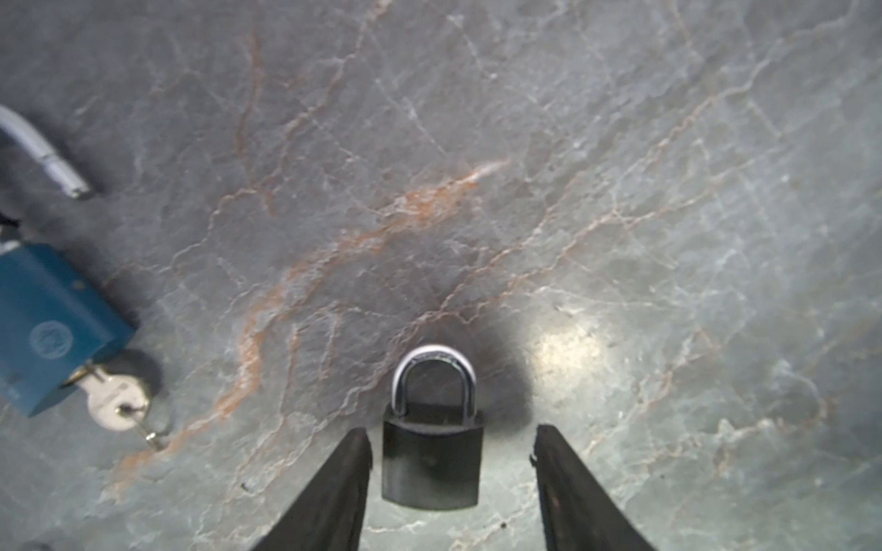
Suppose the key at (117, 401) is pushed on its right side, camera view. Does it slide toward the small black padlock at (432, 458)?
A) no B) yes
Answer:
A)
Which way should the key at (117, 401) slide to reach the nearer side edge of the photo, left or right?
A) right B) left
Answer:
B)
